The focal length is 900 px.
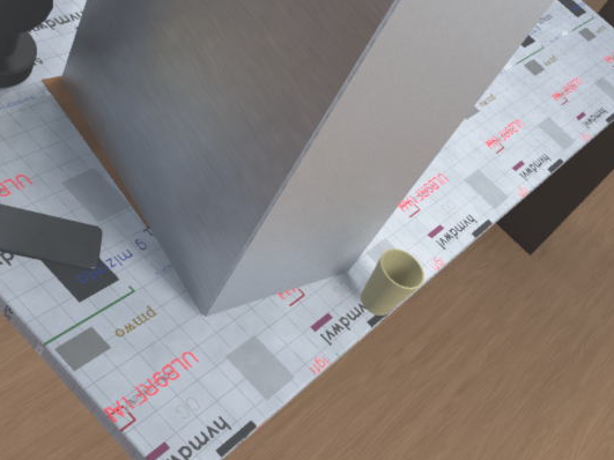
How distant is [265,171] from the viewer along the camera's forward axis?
1.077 m

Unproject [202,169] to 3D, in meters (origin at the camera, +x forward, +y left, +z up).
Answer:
(1.175, 0.134, 0.078)

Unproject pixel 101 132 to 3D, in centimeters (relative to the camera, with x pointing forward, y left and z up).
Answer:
(135.9, 30.5, 14.5)

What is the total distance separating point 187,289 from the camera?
4.142 ft

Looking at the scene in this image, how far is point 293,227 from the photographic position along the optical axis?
1.165m

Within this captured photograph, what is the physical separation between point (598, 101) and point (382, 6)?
4.619ft

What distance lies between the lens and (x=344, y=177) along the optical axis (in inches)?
44.34

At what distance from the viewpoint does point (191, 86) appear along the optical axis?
45.58 inches

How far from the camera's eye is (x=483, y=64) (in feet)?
3.546

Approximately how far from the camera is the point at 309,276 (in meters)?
1.344

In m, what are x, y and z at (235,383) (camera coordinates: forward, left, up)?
(1.205, 0.094, -0.202)

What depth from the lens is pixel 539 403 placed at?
2653 mm

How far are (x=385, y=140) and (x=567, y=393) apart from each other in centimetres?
187.1

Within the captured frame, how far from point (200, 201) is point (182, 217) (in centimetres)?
5.6

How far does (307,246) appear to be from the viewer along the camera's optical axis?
1.244 metres

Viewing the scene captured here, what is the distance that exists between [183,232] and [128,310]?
12.6 cm
